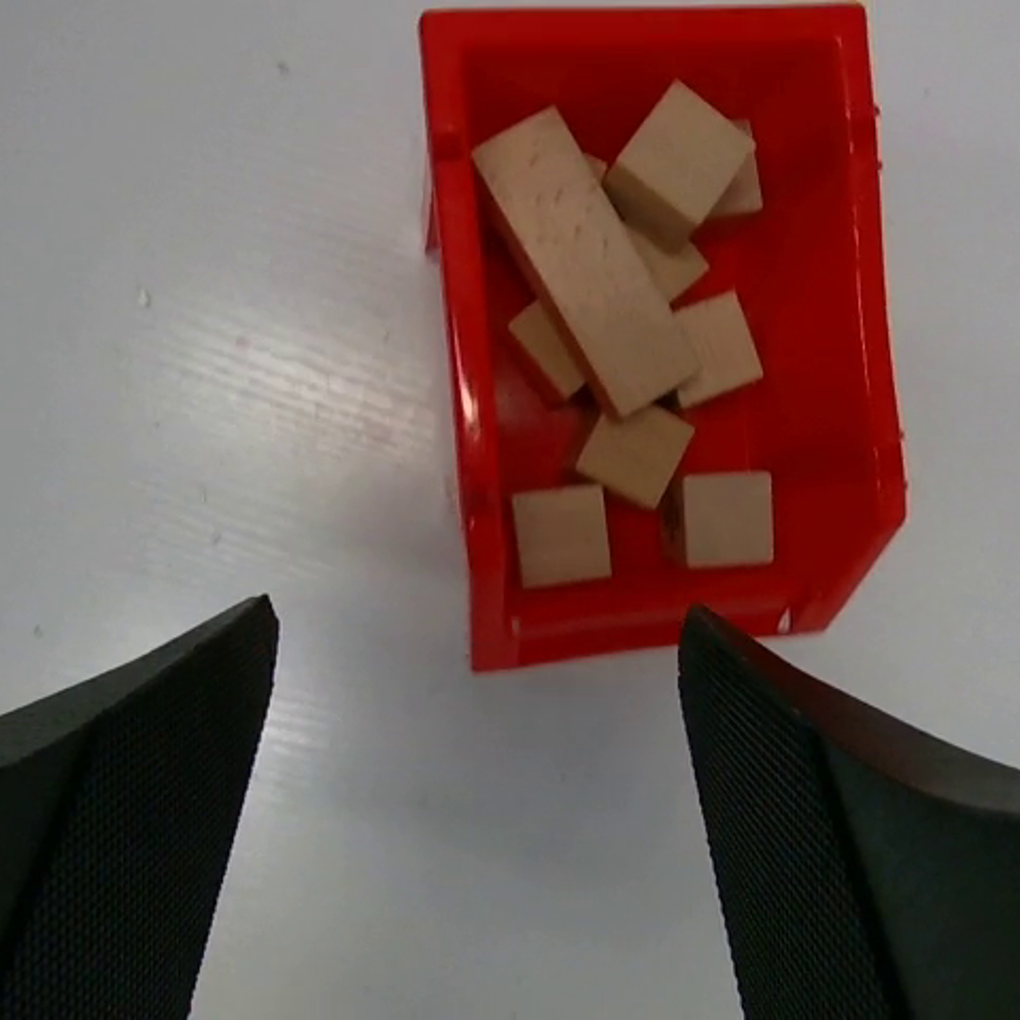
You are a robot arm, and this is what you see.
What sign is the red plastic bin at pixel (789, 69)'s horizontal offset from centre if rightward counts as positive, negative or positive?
positive
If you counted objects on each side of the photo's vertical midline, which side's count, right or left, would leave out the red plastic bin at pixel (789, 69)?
left
